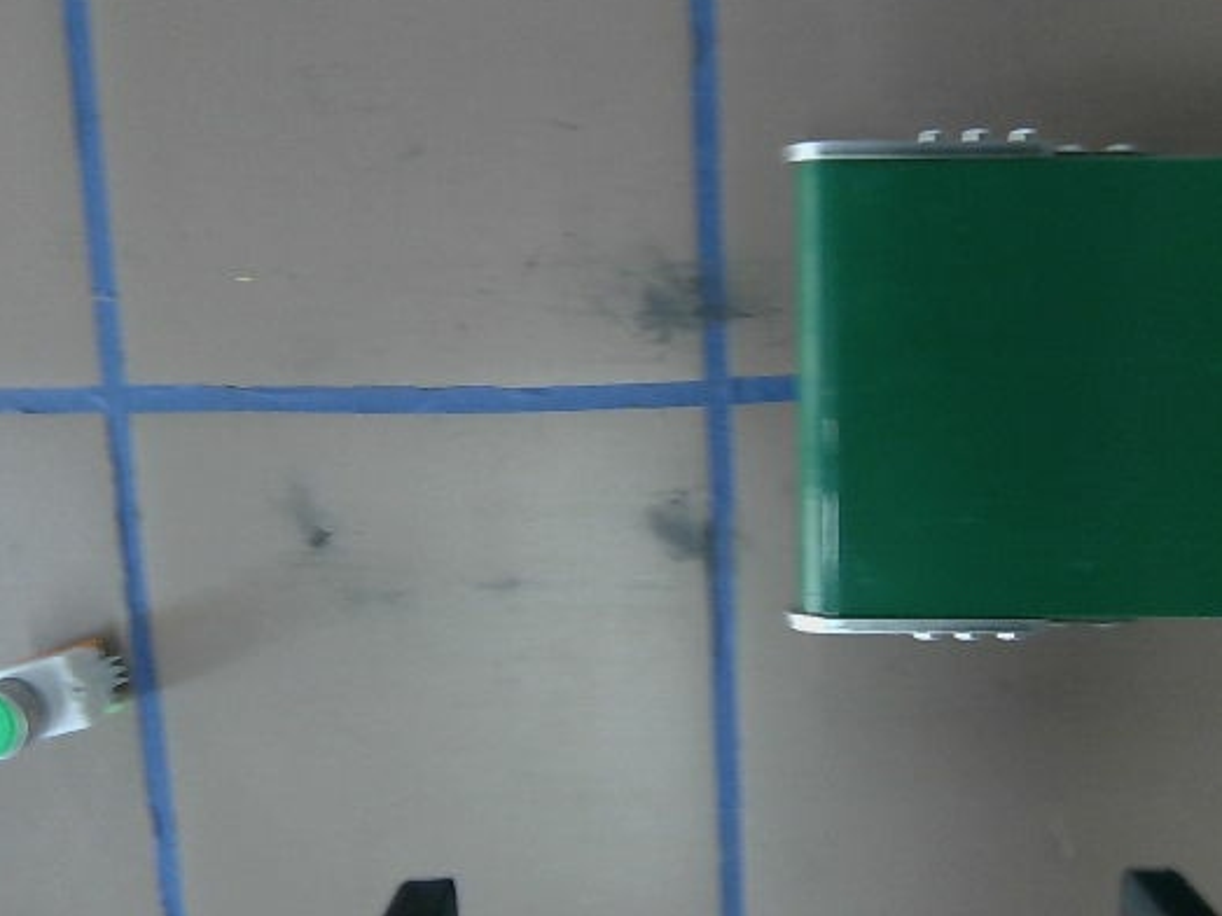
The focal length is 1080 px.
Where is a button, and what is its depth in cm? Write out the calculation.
Location: (33, 704)
Endpoints: (25, 662), (52, 737)
Size in pixels = √((52 - 25)² + (737 - 662)²) = 80 px
True size ≈ 3.1 cm
Distance from the camera = focal length · true size / size in pixels = 1080 · 3.1 / 80 = 41.9 cm
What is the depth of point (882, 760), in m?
0.444
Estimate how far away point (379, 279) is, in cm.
42.1
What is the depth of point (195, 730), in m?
0.452
